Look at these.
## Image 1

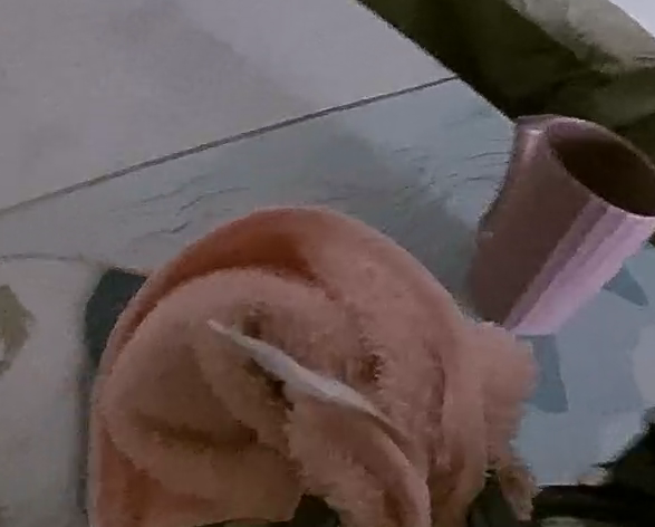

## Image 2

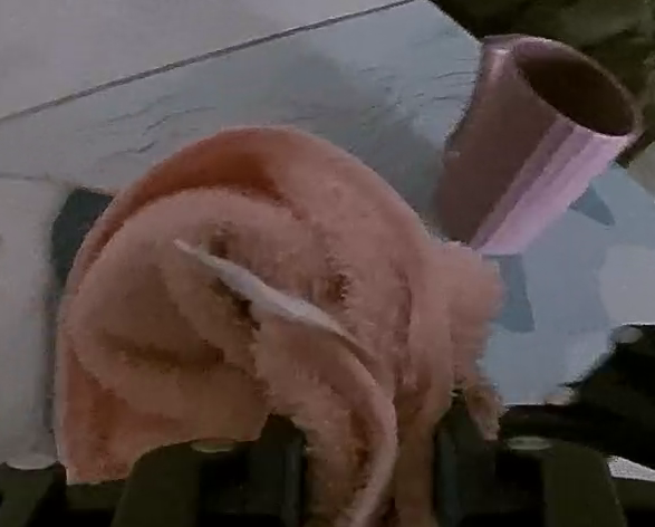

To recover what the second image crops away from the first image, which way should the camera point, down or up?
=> Up.
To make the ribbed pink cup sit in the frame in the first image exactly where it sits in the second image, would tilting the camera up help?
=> No.
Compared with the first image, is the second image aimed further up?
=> No.
